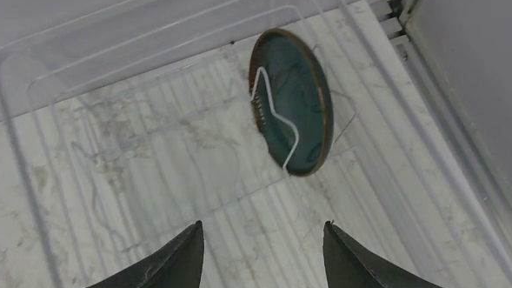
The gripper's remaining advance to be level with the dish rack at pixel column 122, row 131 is 22.4 cm.
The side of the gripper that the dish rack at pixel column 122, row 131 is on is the left.
